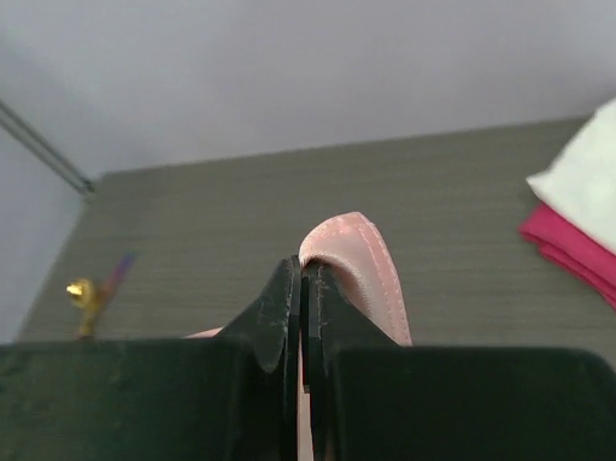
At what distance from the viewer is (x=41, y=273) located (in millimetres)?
868

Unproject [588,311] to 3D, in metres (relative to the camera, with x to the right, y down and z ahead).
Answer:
(0.300, 0.086, 0.497)

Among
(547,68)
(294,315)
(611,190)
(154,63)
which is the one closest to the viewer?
(294,315)

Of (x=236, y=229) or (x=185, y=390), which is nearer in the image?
(x=185, y=390)

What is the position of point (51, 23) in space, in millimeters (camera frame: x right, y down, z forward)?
(-355, -287, 646)

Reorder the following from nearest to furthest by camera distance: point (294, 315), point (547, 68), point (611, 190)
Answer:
1. point (294, 315)
2. point (611, 190)
3. point (547, 68)

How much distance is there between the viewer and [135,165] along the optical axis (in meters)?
0.898

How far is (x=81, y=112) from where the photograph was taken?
796mm

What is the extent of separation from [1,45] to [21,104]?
130mm

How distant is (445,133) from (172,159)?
48.0 cm

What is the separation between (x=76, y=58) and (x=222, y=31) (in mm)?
249

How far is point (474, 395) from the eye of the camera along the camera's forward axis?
32mm

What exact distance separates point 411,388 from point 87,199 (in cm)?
104.0

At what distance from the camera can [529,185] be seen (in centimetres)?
55.2

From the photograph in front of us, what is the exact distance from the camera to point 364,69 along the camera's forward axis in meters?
0.611

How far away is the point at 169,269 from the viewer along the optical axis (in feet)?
2.515

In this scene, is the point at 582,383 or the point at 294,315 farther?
the point at 294,315

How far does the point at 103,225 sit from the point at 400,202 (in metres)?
0.569

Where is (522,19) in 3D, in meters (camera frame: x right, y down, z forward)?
(0.240, -0.236, 0.513)

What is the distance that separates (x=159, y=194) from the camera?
2.916ft

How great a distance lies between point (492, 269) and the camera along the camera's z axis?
0.564 m

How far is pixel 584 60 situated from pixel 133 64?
59.7 cm

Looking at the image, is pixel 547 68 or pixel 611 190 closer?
pixel 611 190
